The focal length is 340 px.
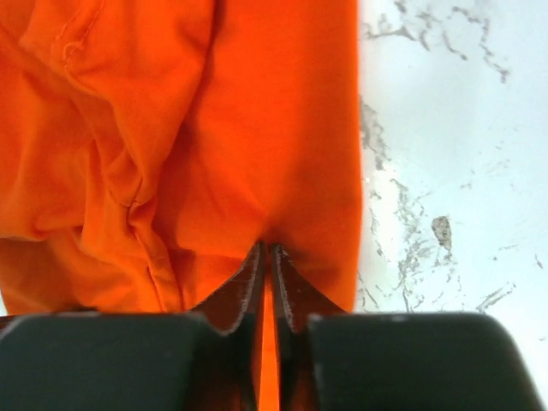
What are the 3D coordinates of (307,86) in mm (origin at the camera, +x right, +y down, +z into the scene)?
(13, -45, 126)

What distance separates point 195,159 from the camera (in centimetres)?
13.9

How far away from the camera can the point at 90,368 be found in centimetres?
3.1

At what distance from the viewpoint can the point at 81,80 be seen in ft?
0.374

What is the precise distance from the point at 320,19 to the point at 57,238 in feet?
0.503

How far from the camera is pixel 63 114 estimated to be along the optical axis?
13.5cm

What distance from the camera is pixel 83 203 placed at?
5.62 inches

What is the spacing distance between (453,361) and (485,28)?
129 millimetres

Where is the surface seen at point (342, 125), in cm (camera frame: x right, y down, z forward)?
(2.7, -3.1, 12.9)

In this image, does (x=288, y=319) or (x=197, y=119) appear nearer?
(x=288, y=319)

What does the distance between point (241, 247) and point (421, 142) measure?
8.5cm

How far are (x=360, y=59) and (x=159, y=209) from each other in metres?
0.100

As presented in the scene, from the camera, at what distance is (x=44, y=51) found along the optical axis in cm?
11.2

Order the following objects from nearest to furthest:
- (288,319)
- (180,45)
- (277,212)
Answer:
(288,319) < (180,45) < (277,212)

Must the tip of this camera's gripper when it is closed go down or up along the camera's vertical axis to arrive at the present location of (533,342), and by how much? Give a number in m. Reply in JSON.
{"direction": "down", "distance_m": 0.040}

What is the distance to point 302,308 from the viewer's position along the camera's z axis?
80 millimetres

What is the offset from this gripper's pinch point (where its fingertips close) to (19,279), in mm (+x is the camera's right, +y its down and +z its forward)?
(-129, 17, 22)

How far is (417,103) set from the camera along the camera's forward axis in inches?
4.99

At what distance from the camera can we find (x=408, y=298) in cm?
15.0

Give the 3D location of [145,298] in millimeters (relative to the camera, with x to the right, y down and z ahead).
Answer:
(-58, 42, 152)

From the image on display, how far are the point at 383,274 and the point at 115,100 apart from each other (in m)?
0.128

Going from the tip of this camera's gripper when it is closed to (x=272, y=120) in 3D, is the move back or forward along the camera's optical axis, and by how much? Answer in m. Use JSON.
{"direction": "back", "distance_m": 0.018}

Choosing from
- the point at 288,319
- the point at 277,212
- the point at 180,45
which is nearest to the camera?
the point at 288,319

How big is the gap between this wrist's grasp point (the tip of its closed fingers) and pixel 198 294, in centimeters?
3.8

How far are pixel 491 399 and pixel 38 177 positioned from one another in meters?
0.162

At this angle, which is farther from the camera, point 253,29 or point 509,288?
point 509,288

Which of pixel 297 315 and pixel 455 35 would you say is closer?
pixel 297 315
